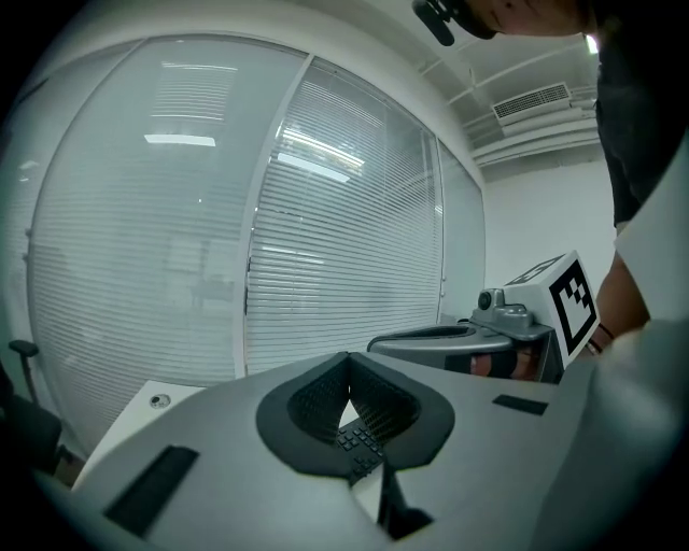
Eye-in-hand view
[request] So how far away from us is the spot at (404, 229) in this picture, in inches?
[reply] It's roughly 30.0 inches from the lens.
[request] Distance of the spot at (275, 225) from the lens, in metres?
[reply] I'd estimate 0.481 metres.
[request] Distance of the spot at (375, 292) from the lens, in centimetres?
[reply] The depth is 68.1 centimetres.
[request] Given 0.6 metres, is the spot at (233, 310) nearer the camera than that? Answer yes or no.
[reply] Yes
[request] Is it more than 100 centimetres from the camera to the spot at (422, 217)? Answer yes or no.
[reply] No
